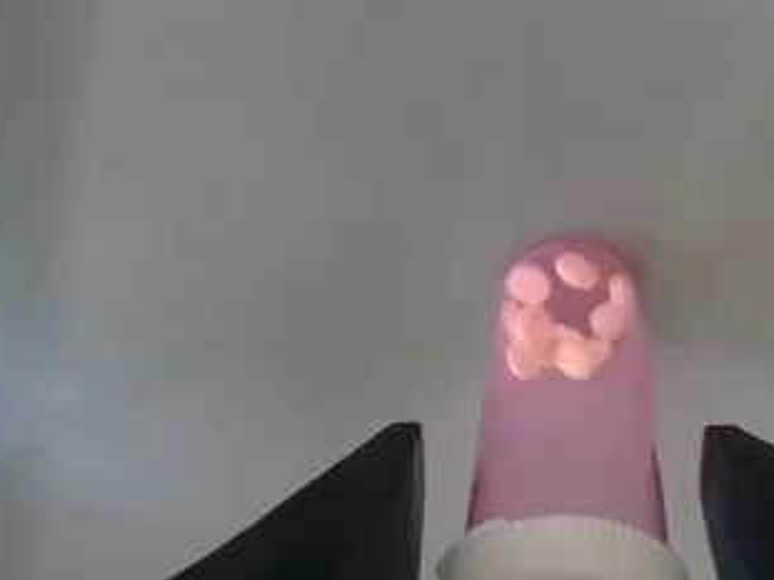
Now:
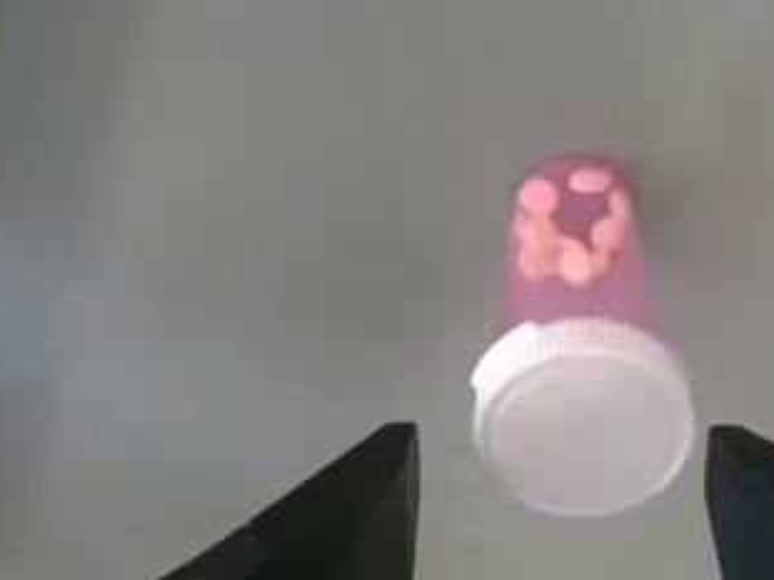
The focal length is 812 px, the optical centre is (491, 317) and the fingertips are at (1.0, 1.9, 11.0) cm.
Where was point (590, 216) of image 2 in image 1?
[588, 304]
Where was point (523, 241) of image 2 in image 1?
[512, 334]
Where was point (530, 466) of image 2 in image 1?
out of view
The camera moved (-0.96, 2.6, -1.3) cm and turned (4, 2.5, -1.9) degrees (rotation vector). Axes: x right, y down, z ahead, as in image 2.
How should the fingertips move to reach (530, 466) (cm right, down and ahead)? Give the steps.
In image 1: out of view, so can't triangulate
Depth ≈ 9.9 cm
Right of the camera = (x - centre x) × depth / focal length = (530 - 491) × 9.9 / 812 = 0.5 cm
Down from the camera = (y - centre y) × depth / focal length = (466 - 317) × 9.9 / 812 = 1.8 cm
From the fingertips = (right, down, depth) - fingertips = (0.5, 1.8, 9.9) - (1.0, 1.9, 11.0) = (-0.5, -0.1, -1.1) cm
Is that point where the fingertips would close? yes
